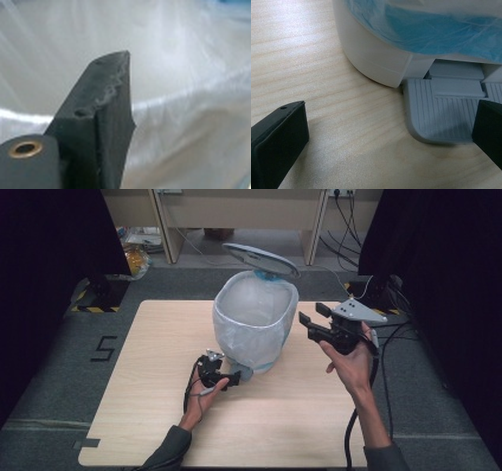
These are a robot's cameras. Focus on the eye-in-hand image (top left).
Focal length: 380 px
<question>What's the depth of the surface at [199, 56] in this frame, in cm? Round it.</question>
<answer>32 centimetres</answer>
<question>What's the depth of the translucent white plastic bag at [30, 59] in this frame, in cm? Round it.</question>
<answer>31 centimetres</answer>
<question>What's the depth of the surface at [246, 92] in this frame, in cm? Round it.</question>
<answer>19 centimetres</answer>
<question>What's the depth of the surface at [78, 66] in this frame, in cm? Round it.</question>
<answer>35 centimetres</answer>
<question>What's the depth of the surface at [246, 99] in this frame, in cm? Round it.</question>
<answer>19 centimetres</answer>
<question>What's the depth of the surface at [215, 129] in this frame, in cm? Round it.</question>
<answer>20 centimetres</answer>
